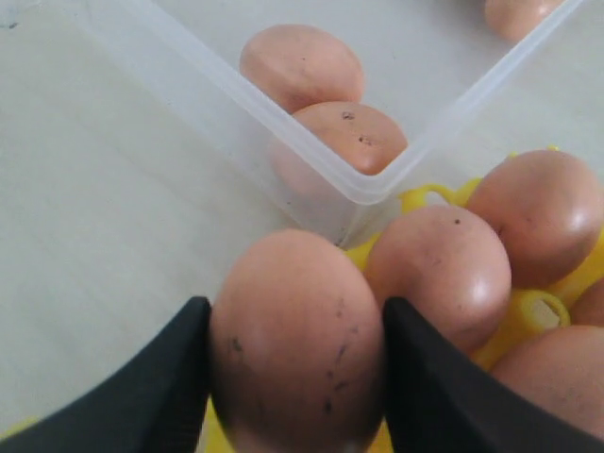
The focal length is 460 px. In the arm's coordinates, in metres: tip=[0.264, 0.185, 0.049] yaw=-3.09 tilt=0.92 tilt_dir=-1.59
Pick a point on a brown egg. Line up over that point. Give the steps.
Brown egg: pixel (298, 356)
Where the gripper would land: (298, 330)
Gap right in the image ≈ -0.004 m
Gap up in the image ≈ -0.014 m
Image right, in the arm's axes = (cos(yaw), sin(yaw)) = (cos(-3.09), sin(-3.09)) = (-0.999, -0.052)
Image up, in the arm's axes = (-sin(yaw), cos(yaw)) = (0.052, -0.999)
Move = gap right × image right + gap up × image up = -0.004 × (-0.999, -0.052) + (-0.014) × (0.052, -0.999) = (0.003, 0.014) m
New position = tip + move = (0.264, 0.185) + (0.003, 0.014) = (0.267, 0.199) m
Length of the move = √(0.003² + 0.014²) = 0.014 m
Lined up before the move (within 0.02 m)? 0.014 < 0.02, so yes
